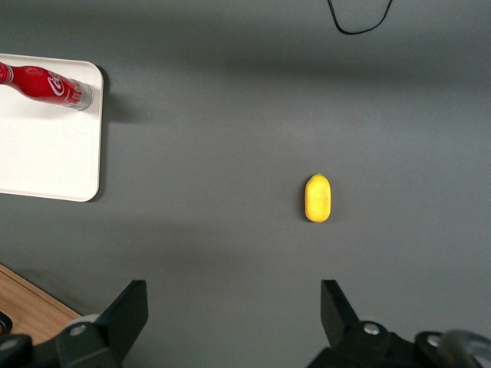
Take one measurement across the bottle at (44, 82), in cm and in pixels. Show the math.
Real size ≈ 4.9 cm
Edge pixels: (39, 100), (49, 70)
Apparent size = √((49 − 39)² + (100 − 70)²) = 32 px
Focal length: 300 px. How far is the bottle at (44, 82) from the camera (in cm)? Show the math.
Depth = focal length × real size / apparent size = 300 × 4.9 / 32 = 45.9 cm
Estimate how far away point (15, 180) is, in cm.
58.6
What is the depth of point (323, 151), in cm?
56.7
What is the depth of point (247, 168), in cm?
57.3
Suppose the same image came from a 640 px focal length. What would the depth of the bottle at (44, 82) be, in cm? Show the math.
Depth = focal length × real size / apparent size = 640 × 4.9 / 32 = 98.0 cm
